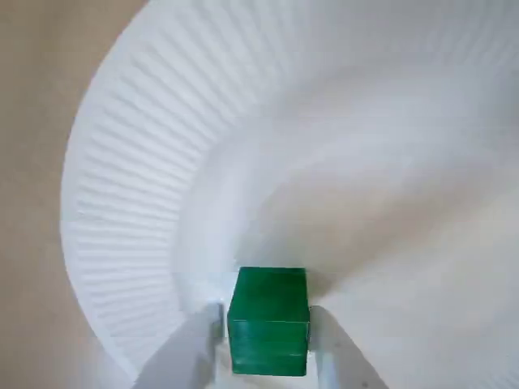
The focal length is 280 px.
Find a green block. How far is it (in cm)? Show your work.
Pixel: (269, 312)
Edge pixels: (228, 321), (309, 321)
Size in pixels = 309 - 228 = 81 px
Real size ~ 2.1 cm
Distance from the camera = focal length * real size / size in pixels = 280 * 2.1 / 81 = 7.3 cm
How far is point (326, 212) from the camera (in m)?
0.082
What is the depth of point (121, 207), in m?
0.081
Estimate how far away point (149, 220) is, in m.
0.084
